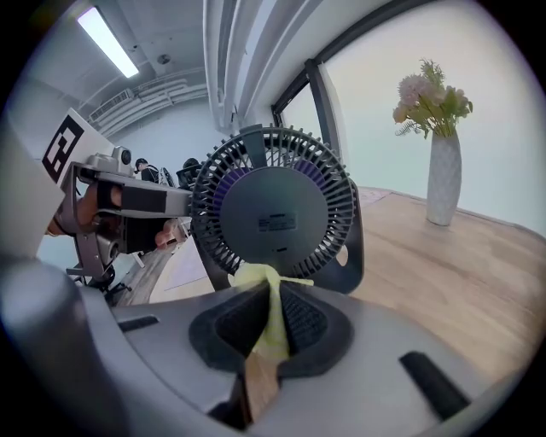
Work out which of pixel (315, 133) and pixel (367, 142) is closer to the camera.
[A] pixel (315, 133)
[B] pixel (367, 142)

B

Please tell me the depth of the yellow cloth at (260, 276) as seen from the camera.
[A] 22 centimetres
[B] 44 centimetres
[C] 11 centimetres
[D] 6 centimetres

C

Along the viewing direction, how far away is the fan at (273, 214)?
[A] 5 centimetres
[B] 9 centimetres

B

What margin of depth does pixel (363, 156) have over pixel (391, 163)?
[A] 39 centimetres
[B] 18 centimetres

B

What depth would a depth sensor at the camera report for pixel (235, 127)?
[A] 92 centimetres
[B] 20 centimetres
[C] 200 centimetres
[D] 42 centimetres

C

